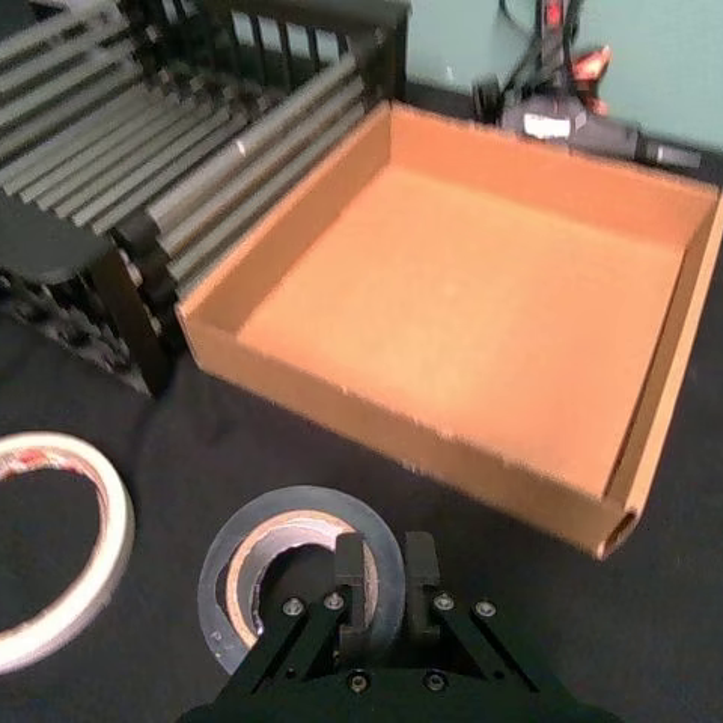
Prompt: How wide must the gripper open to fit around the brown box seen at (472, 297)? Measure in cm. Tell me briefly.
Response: About 20.2 centimeters, judging by the image.

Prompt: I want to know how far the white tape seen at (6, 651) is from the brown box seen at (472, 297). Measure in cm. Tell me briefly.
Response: I get 25.0 centimeters.

